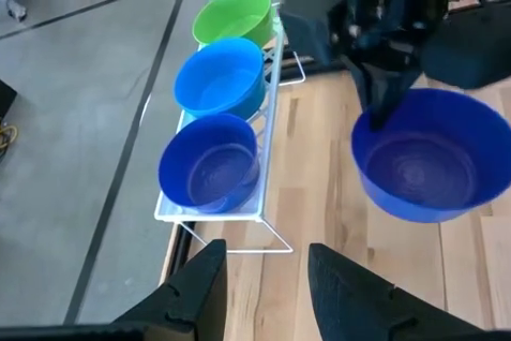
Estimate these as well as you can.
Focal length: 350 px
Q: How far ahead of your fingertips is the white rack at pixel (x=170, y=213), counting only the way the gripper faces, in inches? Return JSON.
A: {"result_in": 11.0}
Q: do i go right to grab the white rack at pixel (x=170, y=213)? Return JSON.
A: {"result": false}
